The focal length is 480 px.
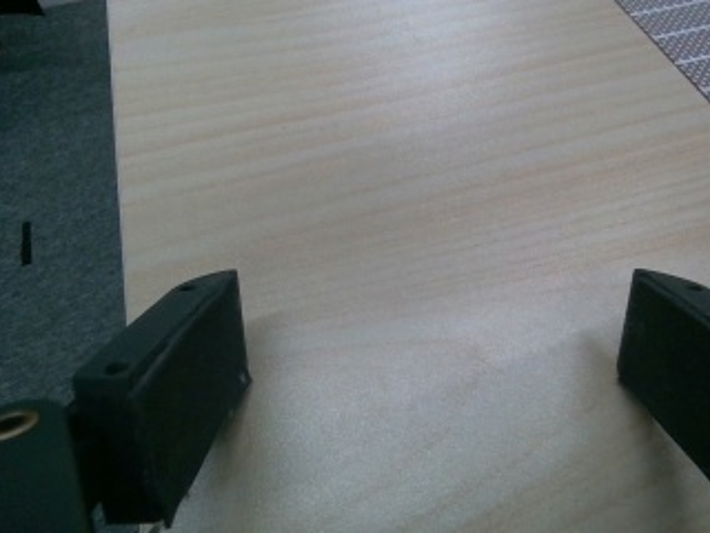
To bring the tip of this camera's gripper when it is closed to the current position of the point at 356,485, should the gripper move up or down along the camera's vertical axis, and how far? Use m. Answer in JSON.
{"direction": "down", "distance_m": 0.034}

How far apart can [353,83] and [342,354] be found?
8.5cm

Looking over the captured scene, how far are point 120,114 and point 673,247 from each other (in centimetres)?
15.5

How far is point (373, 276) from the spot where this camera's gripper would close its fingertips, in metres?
0.014

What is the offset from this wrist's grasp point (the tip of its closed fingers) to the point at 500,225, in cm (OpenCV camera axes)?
(1.9, -1.8, 0.6)

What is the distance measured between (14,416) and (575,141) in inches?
5.34

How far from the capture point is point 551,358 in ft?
0.334

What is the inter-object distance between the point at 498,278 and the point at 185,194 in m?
0.083

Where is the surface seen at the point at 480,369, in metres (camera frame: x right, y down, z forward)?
(0.027, 0.022, 0.102)

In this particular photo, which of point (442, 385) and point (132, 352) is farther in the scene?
point (442, 385)

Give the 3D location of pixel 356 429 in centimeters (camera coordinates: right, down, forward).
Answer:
(0.0, 3.3, 9.7)

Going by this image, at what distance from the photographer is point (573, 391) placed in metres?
0.098

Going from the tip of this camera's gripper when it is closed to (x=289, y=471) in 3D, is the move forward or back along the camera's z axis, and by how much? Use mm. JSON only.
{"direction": "back", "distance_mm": 18}

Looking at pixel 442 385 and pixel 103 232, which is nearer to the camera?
pixel 442 385

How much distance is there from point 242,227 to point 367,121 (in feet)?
0.156

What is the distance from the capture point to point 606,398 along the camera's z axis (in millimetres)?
97

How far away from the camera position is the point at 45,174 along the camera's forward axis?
3.412ft

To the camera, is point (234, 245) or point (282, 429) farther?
point (234, 245)

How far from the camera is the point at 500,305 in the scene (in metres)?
0.109

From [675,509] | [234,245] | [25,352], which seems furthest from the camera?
[25,352]

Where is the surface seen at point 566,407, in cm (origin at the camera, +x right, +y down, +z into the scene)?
(4.4, 2.9, 9.7)

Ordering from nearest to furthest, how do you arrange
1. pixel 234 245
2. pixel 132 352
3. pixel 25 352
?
1. pixel 132 352
2. pixel 234 245
3. pixel 25 352

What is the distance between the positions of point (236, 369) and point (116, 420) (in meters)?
0.040

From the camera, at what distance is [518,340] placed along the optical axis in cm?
10.4

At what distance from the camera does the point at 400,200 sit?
0.124 meters

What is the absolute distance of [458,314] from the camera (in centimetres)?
10.8

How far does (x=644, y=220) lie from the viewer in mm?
117
